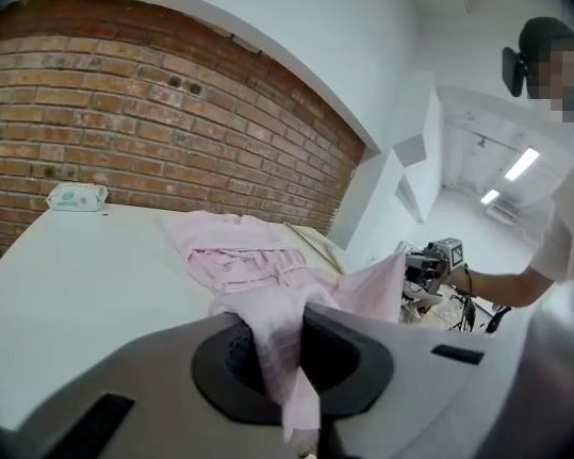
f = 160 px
Q: distance from camera to the spot at pixel (230, 101)? A rough figure will do.
A: 46 cm, roughly.
Q: Which lies at a shorter distance from the camera: the spot at pixel (425, 156) or the spot at pixel (271, 94)?
A: It's the spot at pixel (271, 94).
Q: Can you tell me which is farther away, the spot at pixel (363, 239) or the spot at pixel (166, 287)?
A: I think the spot at pixel (363, 239).
Q: Please tell me the depth of the spot at pixel (283, 224) as seen from the camera. A rough figure will do.
A: Somewhere near 87 cm.
Q: Please verify whether the lens is less than 80 cm from the spot at pixel (185, 92). Return a boolean.
A: true
